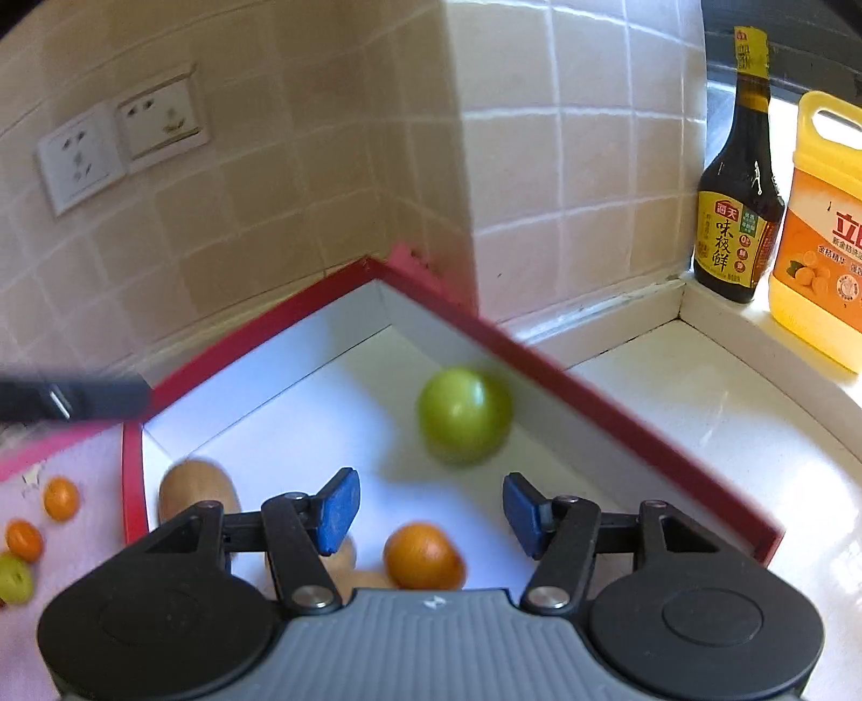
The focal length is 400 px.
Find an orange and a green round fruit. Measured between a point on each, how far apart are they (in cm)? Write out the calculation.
Orange: pixel (420, 558), depth ~ 15.4 cm
Green round fruit: pixel (465, 407), depth ~ 19.9 cm
Difference in the image plane ~ 6.3 cm
Depth difference = 19.9 - 15.4 = 4.5 cm
Total distance = sqrt(difference in the image plane**2 + depth difference**2) = sqrt(6.3**2 + 4.5**2) = 7.7 cm
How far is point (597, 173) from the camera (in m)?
0.25
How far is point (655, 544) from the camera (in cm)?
6.7
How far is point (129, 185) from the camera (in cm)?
26.3
